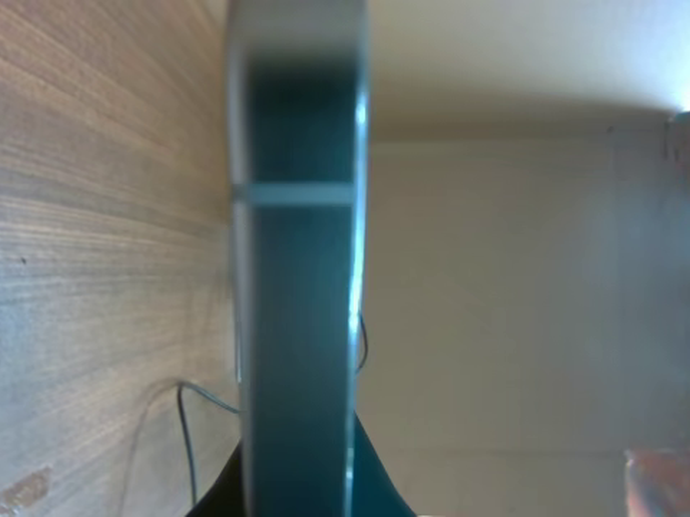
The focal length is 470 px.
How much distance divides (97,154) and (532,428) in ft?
2.966

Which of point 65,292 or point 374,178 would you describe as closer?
point 65,292

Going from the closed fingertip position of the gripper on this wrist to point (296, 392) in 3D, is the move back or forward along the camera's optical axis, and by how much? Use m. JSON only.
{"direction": "back", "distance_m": 0.042}

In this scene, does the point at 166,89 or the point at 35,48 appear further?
the point at 166,89

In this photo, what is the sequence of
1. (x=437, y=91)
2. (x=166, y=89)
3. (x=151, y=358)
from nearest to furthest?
(x=151, y=358) → (x=166, y=89) → (x=437, y=91)

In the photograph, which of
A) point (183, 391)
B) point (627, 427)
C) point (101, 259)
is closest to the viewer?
point (101, 259)

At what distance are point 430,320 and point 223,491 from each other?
0.890 metres

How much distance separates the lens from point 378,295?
3.063 feet

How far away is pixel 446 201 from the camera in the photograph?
94.0cm

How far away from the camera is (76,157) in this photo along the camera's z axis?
26.3 cm

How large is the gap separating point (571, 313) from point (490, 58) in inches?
20.95

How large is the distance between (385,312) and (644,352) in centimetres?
49.1

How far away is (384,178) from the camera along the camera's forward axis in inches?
37.34

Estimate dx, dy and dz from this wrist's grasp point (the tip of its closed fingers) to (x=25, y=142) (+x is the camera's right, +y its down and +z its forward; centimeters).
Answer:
(-15.3, -9.3, 12.7)

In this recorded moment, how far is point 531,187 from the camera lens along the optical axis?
0.937 metres

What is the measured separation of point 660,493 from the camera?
2.234 meters

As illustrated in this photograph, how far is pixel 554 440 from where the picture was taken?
914 mm

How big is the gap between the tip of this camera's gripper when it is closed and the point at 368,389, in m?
0.866

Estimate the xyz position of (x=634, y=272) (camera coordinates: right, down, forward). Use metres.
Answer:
(0.549, 0.026, 0.925)

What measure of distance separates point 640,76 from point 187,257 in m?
0.705

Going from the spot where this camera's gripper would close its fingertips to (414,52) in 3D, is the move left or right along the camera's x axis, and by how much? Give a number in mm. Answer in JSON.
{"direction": "right", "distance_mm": 95}

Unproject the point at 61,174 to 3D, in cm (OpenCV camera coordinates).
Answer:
(-16.0, -4.7, 24.9)

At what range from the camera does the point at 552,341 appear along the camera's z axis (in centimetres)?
92.1

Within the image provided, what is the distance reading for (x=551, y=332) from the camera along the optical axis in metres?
0.922

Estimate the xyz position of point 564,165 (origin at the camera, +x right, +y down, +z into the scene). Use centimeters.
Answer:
(42.4, -18.0, 93.8)

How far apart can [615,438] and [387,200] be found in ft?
2.058
